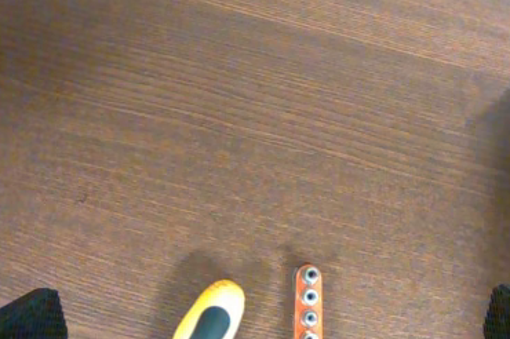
Give me the side offset to the yellow-and-black screwdriver at (204,332), measured from the fingertips. 41 millimetres to the left, approximately.
Up or down in my own frame, to aim at the yellow-and-black screwdriver at (204,332)? Move the hand down.
In order to align with the orange socket rail at (309,277), should the arm translate left or right? Right for the orange socket rail at (309,277).
